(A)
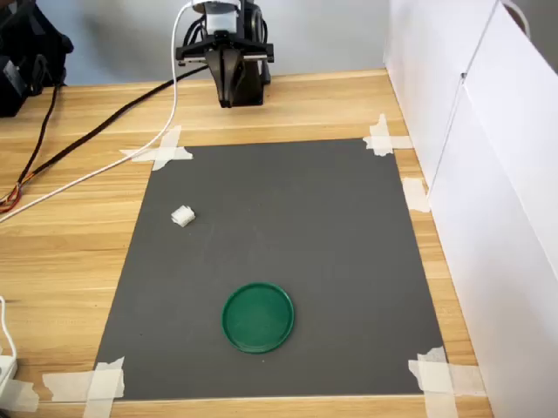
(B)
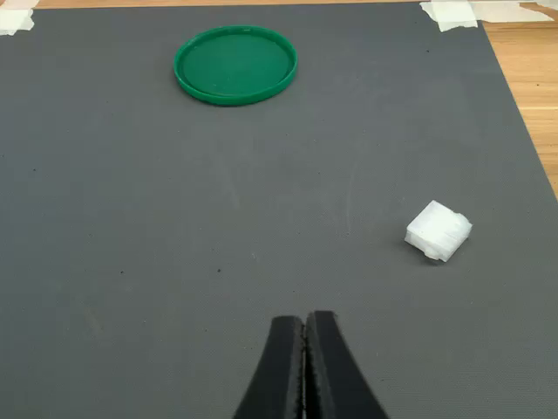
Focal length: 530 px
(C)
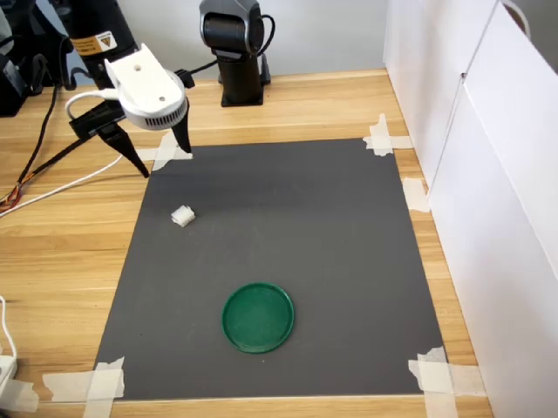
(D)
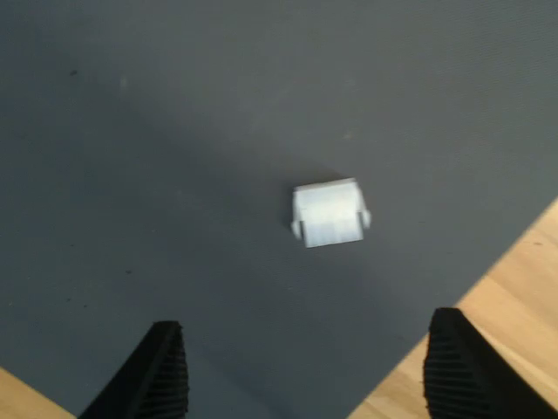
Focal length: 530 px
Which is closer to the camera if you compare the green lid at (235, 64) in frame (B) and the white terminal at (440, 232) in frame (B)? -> The white terminal.
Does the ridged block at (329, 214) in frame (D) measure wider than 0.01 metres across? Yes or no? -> Yes.
